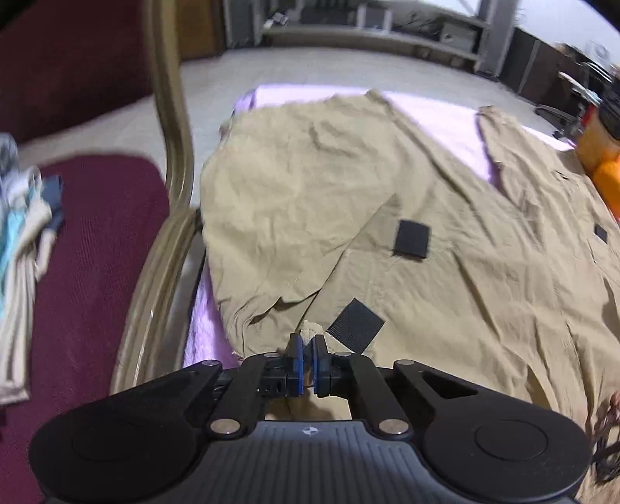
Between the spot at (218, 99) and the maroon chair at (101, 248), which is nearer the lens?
maroon chair at (101, 248)
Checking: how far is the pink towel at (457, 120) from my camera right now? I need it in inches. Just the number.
15
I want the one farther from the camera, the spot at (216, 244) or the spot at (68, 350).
spot at (216, 244)
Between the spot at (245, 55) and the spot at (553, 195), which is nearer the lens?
spot at (553, 195)
